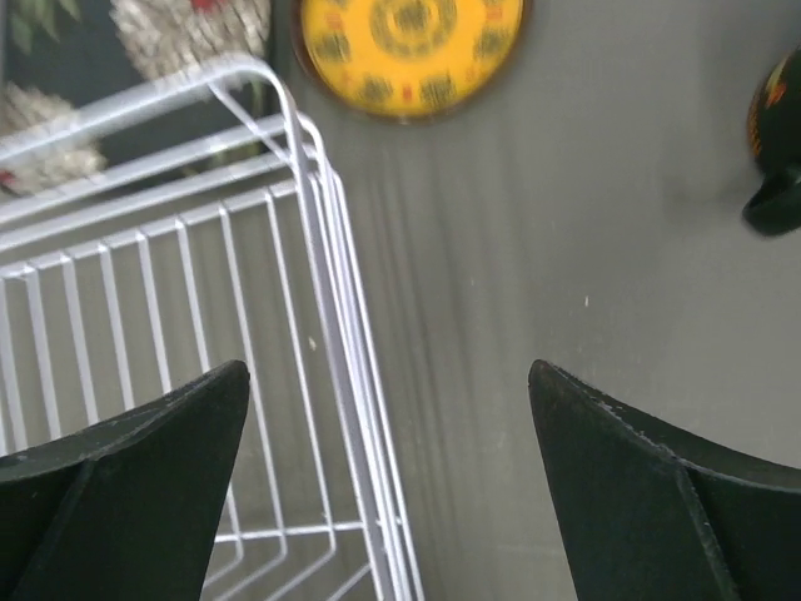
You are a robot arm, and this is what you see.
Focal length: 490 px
**Is the dish rack near <132, 291> rightward of where the gripper currently is? True or false?**
false

**How far should the end effector advance along its axis to be level with the yellow plate near <402, 59>? Tell me briefly.**
23.9 cm along the approach axis.

**How far should you strafe to line up with the yellow plate near <402, 59>? Tell me briefly.**
Around 0.6 cm right.

**What is the remaining forward travel for the fingers to reach the dish rack near <132, 291>? Tell me briefly.**
Close to 14.2 cm.

